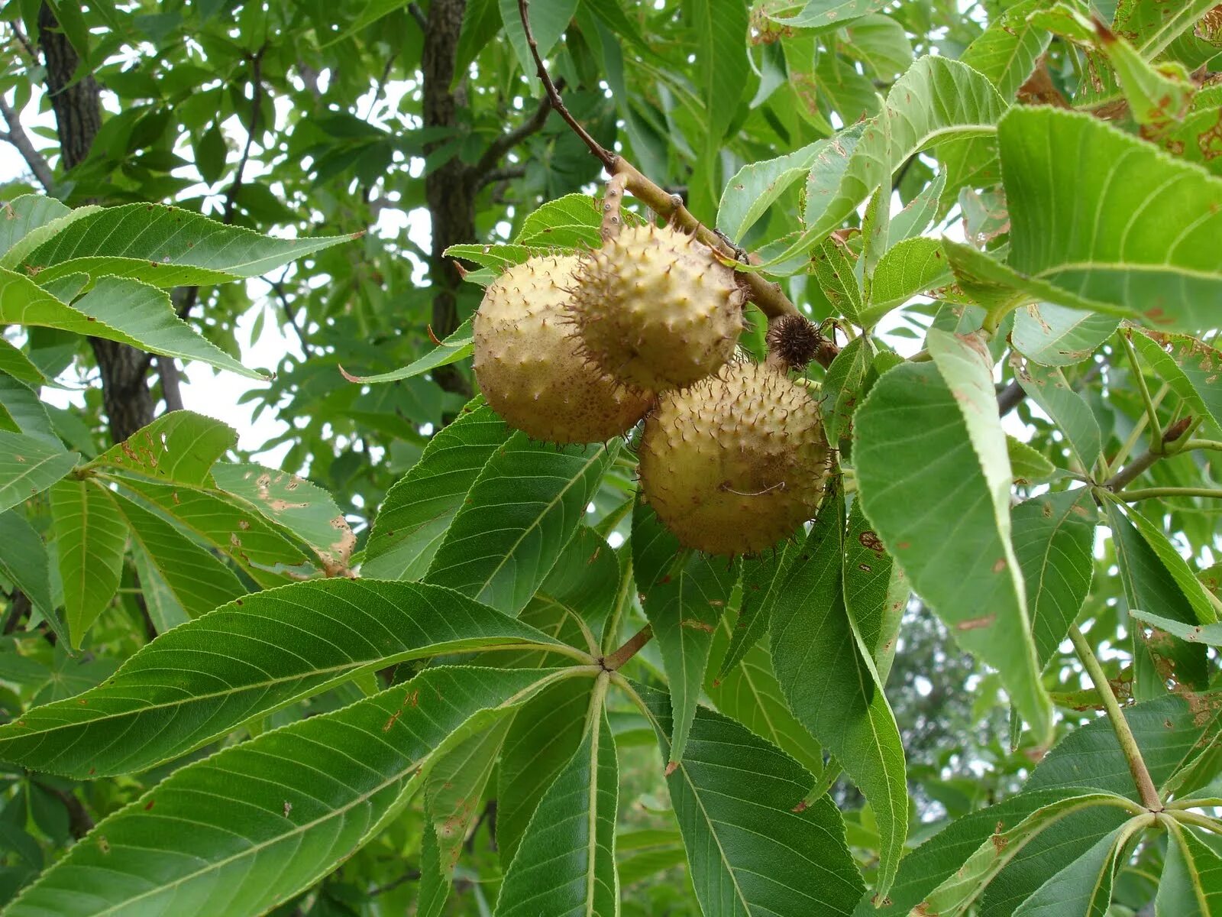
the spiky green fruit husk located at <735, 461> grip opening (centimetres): 4.5
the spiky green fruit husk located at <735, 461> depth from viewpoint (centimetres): 38.4
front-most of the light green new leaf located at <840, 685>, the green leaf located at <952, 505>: green leaf
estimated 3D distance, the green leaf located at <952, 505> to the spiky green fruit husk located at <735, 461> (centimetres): 10.0
